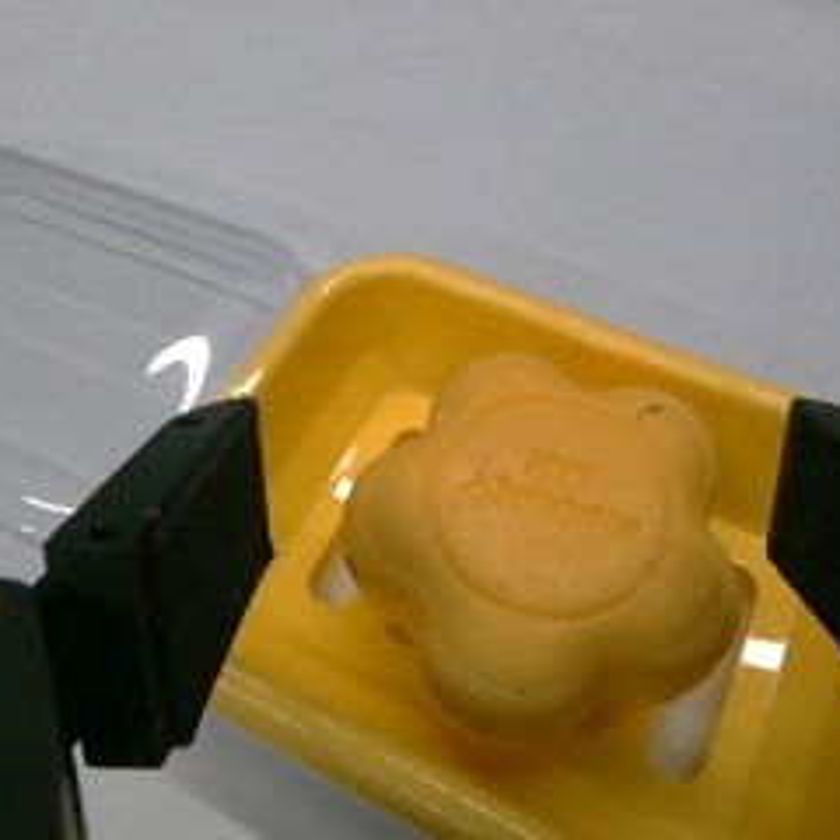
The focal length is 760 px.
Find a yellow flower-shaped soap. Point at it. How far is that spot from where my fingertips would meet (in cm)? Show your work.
Where the fingertips would meet: pixel (513, 478), depth ≈ 11.2 cm
Yellow flower-shaped soap: pixel (533, 551), depth ≈ 11.3 cm
Ahead = object depth - fingertip depth = 11.3 - 11.2 = 0.1 cm
Right of the fingertips ≈ 0.3 cm
Down from the fingertips ≈ 1.1 cm
Total distance = sqrt(ahead^2 + right^2 + down^2) = sqrt(0.1^2 + 0.3^2 + 1.1^2) = 1.1 cm
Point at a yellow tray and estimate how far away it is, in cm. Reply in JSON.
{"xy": [813, 775], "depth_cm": 12.3}
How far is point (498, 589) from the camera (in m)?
0.110
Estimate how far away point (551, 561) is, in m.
0.112
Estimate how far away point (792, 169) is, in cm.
22.0
